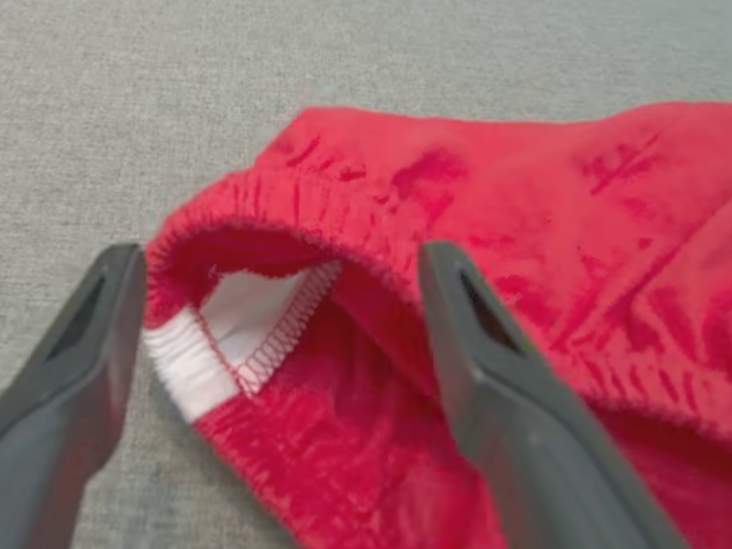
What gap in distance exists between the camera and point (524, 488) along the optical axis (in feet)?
0.242

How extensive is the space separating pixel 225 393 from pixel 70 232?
2.84 inches

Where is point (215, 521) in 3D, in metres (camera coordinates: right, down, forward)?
(-0.030, 0.049, 0.139)

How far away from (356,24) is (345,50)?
0.025 metres

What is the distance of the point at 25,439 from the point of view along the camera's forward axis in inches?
2.73

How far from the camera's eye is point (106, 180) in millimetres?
193

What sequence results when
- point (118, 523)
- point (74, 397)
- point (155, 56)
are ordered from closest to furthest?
point (74, 397), point (118, 523), point (155, 56)

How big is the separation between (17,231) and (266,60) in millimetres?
116

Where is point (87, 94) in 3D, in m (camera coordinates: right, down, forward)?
(-0.095, -0.061, 0.221)

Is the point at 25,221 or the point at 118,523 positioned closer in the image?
the point at 118,523

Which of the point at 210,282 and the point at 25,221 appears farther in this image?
the point at 25,221

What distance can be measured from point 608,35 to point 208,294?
0.778 ft

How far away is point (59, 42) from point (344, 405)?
181 millimetres

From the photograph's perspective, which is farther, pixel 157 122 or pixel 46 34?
pixel 46 34

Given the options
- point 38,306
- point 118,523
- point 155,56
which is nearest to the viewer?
point 118,523

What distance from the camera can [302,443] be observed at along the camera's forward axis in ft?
0.490

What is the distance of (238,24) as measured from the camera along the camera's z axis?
0.881ft

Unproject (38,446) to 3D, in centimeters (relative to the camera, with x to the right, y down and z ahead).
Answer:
(-3.4, 1.8, 6.9)

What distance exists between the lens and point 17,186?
0.612 feet

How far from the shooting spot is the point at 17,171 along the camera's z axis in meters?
0.190

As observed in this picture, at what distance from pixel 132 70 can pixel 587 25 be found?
0.665ft

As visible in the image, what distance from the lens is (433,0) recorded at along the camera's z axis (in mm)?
315

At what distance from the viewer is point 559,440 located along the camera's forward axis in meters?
0.074
